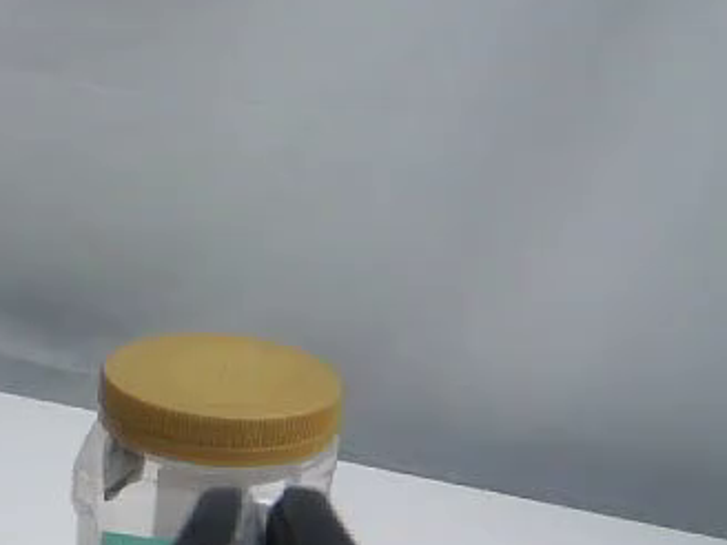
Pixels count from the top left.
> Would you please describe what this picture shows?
A clear container with a yellow-gold lid stands on a white surface in front of a plain grey backdrop, with the dark tips of a gripper at the bottom edge.
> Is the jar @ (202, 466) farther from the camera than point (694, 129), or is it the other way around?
point (694, 129)
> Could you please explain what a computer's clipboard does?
It temporarily holds copied or cut content so that it can be pasted elsewhere.
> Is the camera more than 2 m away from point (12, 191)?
nope
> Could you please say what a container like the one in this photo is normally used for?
Storing food or small items
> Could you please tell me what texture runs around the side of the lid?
The side of the lid has fine vertical ridges.
